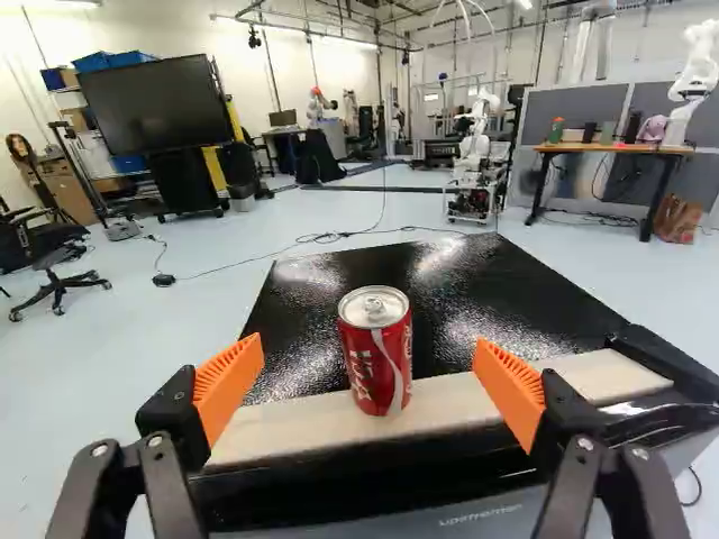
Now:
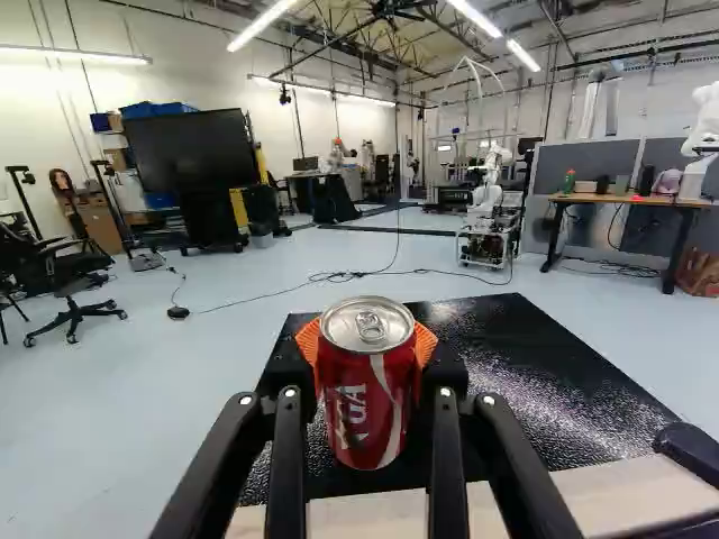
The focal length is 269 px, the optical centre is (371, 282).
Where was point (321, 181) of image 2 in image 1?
[302, 137]
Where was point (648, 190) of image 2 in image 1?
[634, 137]
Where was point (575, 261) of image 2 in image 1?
[559, 213]
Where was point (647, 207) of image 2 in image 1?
[631, 155]
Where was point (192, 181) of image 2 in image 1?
[161, 140]
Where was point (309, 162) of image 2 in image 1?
[287, 116]
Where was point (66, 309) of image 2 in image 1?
[47, 282]
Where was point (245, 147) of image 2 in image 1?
[215, 100]
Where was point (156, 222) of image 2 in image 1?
[128, 189]
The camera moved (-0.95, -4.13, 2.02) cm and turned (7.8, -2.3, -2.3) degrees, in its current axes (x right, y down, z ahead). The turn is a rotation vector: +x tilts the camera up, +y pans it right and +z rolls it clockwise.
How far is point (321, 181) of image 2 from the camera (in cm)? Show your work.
In image 1: (302, 137)
Lens distortion: small
With the camera's turn undone = (302, 137) rotated by (-7.8, 2.3, 2.3) degrees = (322, 180)
Disparity in x = 322 - 321 = 1 px, too small to triangulate
Depth ≈ 613.7 cm
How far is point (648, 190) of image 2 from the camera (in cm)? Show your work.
In image 1: (634, 137)
Lens distortion: too large to triangulate
Depth ≈ 221.2 cm
